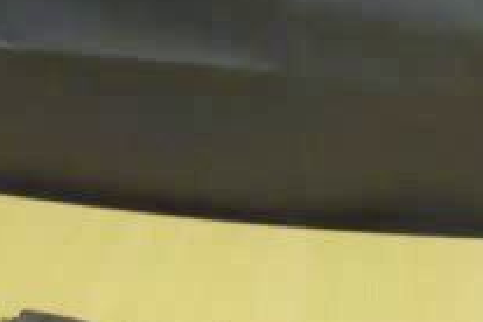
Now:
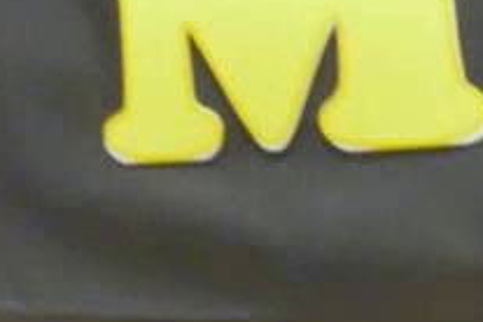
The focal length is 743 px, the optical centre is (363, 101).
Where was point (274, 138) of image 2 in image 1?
out of view
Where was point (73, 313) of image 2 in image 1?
[59, 55]
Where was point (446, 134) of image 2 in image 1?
out of view
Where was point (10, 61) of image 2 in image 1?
out of view
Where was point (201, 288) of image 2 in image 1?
[197, 34]
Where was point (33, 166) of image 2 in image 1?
out of view
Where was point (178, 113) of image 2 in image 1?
out of view
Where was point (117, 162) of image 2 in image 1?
out of view
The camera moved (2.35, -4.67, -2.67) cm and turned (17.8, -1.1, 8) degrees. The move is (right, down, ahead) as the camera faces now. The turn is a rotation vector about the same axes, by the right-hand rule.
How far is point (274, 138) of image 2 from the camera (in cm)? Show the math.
Same point in image 1: out of view, so can't triangulate
Depth by eye ≈ 69.8 cm
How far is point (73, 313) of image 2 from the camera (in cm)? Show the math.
Same point in image 1: (59, 55)
Lens distortion: too large to triangulate
Depth by eye ≈ 71.4 cm
